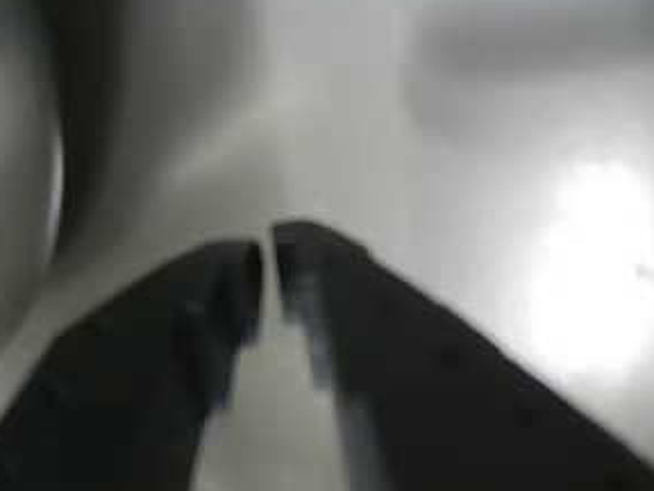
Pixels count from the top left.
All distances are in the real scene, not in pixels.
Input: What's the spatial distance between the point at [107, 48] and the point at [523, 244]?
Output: about 0.08 m
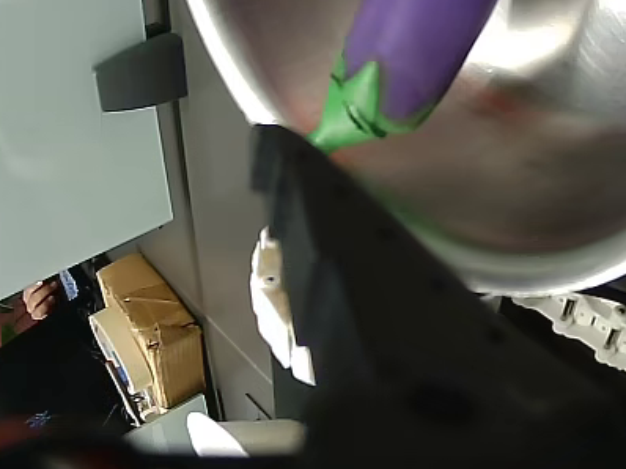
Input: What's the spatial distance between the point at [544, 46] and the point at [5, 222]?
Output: about 0.42 m
